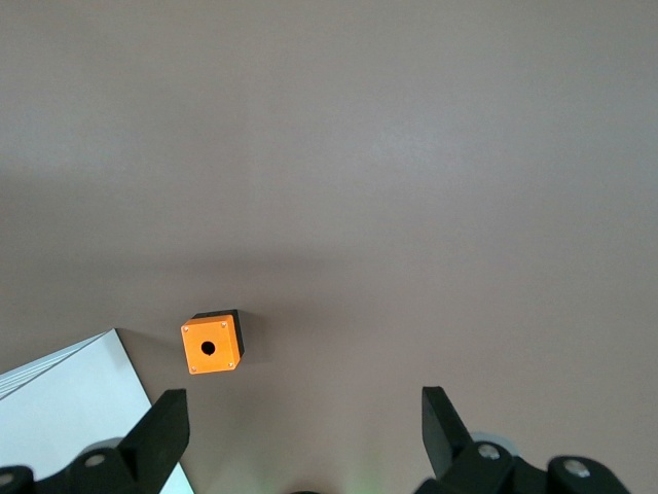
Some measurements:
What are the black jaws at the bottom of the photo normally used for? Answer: Gripping and picking up objects
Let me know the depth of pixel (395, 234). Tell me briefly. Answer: About 0.626 metres from the camera.
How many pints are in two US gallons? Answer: 16 pints
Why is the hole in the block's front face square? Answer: It isn't square, it's round.
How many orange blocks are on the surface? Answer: There is one orange block.
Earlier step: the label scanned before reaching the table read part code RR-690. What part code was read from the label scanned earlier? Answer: The part code was RR-690.
